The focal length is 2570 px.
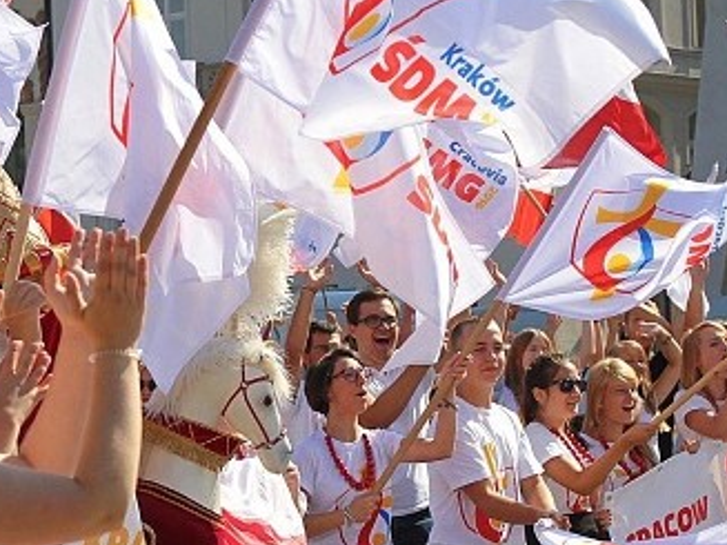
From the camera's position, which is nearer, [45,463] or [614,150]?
[45,463]

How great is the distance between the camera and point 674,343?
13241 mm

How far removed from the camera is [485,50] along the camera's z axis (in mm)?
7383

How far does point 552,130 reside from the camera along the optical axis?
294 inches

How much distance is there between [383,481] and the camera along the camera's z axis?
944cm

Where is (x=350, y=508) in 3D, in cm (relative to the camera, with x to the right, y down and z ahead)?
(-5, 88, 959)

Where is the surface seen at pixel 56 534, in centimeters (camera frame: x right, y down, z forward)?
(-51, 44, 428)

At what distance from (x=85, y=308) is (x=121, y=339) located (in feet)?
0.31

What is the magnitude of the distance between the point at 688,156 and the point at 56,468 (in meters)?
44.8

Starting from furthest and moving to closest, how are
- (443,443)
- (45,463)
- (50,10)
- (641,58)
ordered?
(50,10) > (443,443) > (641,58) > (45,463)

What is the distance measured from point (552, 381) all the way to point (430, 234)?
2.17m

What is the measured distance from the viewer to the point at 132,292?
4412 mm

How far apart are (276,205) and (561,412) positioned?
2.03 metres

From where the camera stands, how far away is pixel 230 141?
7820mm

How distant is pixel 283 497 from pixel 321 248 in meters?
2.77

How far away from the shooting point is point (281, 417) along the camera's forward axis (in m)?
8.40

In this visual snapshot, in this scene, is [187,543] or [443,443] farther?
[443,443]

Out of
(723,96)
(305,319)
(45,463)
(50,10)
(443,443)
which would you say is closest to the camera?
(45,463)

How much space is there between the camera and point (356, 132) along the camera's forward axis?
7.30 meters

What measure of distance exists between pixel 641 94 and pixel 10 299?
4236 centimetres

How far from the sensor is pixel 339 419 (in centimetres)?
986

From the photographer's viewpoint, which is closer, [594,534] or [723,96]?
[594,534]

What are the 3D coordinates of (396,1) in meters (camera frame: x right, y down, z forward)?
(0.10, -0.78, 7.40)
